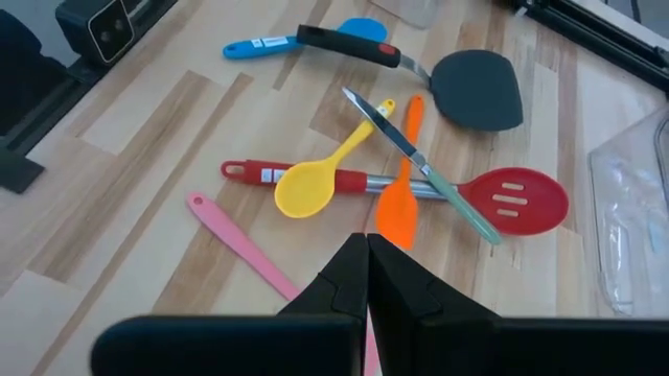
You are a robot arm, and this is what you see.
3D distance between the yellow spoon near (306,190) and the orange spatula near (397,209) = 8.3 centimeters
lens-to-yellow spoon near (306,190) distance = 28.6 centimeters
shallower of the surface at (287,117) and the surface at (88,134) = the surface at (88,134)
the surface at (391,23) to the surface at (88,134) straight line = 37.6 centimeters
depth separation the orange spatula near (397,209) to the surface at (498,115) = 10.2 centimeters
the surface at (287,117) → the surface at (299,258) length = 14.4 centimeters
